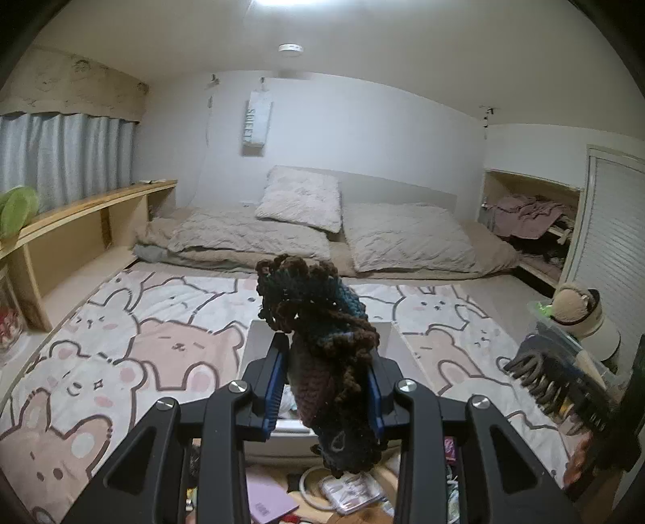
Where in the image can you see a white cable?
(311, 484)

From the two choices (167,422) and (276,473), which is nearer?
(167,422)

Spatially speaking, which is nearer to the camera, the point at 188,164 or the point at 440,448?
the point at 440,448

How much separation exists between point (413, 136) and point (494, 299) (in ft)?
3.32

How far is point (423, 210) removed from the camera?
1.25 meters

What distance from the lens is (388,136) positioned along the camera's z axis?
1.21 metres

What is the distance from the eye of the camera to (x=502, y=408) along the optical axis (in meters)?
0.40

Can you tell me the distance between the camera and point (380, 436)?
66mm

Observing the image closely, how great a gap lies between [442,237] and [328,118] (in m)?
0.87

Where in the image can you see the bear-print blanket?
(161,343)

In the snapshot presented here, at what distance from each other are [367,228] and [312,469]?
100.7 cm

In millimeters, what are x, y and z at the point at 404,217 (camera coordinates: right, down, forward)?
(426, -299, 1177)

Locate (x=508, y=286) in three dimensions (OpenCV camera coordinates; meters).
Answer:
(0.990, 0.055, 1.021)

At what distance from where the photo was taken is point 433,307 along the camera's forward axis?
831 millimetres

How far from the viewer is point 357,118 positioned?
1.15 metres

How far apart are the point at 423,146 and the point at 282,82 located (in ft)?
2.93

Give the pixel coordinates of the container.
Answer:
(282, 431)

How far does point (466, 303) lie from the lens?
0.86m

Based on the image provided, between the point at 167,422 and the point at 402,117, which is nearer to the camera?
the point at 167,422

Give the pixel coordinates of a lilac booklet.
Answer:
[268, 500]

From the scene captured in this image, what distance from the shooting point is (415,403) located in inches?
2.65
